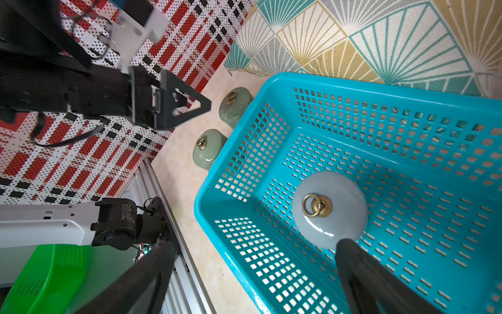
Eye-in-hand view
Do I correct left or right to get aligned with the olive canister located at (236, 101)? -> left
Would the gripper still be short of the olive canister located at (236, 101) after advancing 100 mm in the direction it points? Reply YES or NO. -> YES
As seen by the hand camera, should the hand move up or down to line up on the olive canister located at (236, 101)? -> up
